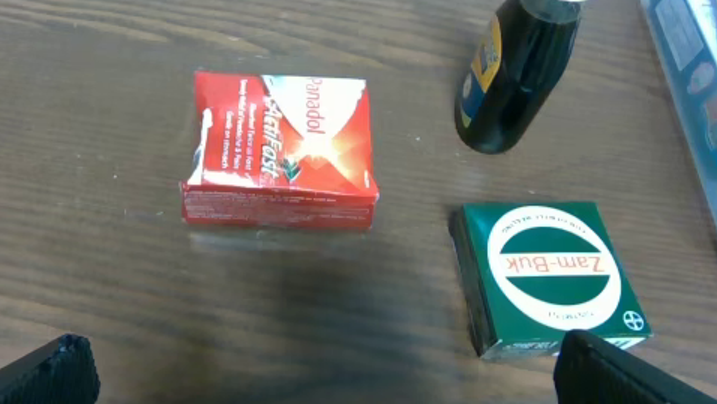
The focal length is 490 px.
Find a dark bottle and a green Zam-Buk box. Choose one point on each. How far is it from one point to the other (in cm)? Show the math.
Dark bottle: pixel (519, 65), depth ≈ 22.1 cm
Green Zam-Buk box: pixel (551, 280), depth ≈ 19.8 cm
Gap in the image plane ≈ 9.4 cm
Depth gap = 22.1 - 19.8 = 2.3 cm
Straight-line distance = sqrt(gap in the image plane^2 + depth gap^2) = sqrt(9.4^2 + 2.3^2) = 9.7 cm
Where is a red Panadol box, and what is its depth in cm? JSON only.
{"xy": [279, 152], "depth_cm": 21.4}
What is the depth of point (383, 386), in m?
0.194
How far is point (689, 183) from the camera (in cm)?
26.7
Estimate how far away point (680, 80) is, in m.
0.310
